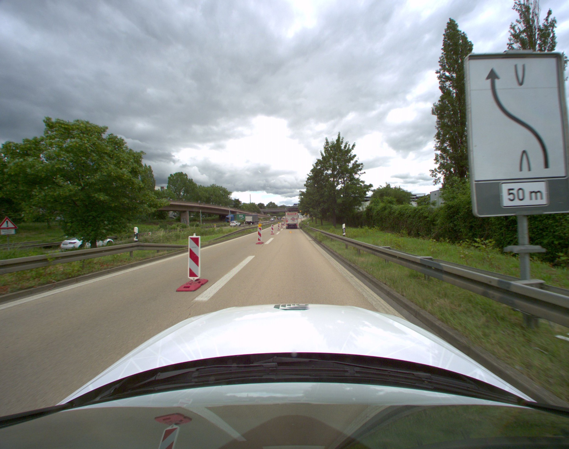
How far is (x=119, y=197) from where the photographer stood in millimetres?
12119

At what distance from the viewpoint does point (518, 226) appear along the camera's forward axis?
27.1 feet

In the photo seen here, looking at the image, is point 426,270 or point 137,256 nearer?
point 426,270

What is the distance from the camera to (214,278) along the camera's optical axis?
606 cm

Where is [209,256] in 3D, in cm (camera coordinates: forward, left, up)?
(1020, 380, -158)

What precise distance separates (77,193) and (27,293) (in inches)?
312

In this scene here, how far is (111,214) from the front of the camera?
12.3 meters

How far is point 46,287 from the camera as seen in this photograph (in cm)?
519

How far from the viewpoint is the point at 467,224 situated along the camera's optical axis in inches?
426

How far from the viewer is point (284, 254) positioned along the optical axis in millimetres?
10629

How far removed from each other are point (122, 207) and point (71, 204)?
7.48 feet

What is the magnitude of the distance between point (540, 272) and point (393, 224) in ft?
48.7

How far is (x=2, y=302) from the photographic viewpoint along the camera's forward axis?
437 cm

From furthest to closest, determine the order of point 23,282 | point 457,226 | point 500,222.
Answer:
1. point 457,226
2. point 500,222
3. point 23,282

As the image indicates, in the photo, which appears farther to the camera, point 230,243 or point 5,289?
point 230,243

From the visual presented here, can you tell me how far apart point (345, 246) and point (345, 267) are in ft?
11.8

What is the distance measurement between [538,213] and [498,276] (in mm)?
5173

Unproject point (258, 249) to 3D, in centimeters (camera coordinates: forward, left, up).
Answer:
(1261, 180, -155)

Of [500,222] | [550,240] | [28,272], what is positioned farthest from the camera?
[500,222]

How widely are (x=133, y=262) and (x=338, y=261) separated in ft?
26.3

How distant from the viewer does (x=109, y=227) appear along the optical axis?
12.4m

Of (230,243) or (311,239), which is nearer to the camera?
(230,243)

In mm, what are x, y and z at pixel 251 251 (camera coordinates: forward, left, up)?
(11753, 2020, -1559)
